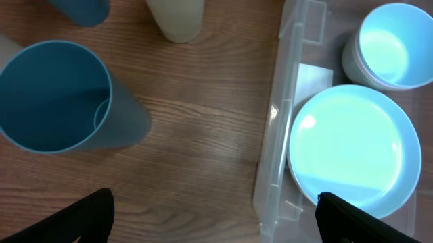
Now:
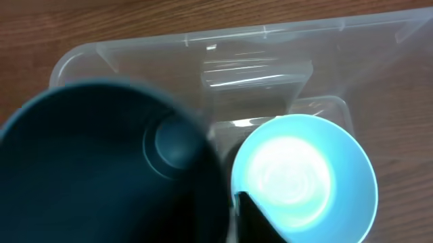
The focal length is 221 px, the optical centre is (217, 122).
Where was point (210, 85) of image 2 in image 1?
out of view
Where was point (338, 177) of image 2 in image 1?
[419, 56]
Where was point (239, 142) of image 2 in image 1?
[345, 32]
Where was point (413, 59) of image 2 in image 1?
out of view
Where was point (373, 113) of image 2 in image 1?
out of view
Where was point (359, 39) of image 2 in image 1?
out of view
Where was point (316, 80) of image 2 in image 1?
out of view
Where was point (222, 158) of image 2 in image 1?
[331, 40]
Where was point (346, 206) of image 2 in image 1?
[421, 70]
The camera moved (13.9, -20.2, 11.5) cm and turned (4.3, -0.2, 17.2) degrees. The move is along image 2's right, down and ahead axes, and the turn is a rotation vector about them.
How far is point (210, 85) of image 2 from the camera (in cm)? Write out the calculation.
Same point in image 1: out of view, so can't triangulate
Depth ≈ 17.9 cm
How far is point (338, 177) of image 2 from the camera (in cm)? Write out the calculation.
Same point in image 1: (419, 56)
Lens distortion: small
Corrected for the turn = (419, 56) rotated by (-4.3, 0.2, -17.2) degrees = (389, 18)
Shift in y = 18 - 177 = -159 px
Pixels from centre = 18 - 122 = -104 px
Depth = (focal length * move down - pixels from centre * move ahead) / shift = (221 * (-20.2) - (-104) * 11.5) / (-159) = (-4464.2 - (-1196)) / (-159) = -3268.2 / (-159) = 20.6 cm
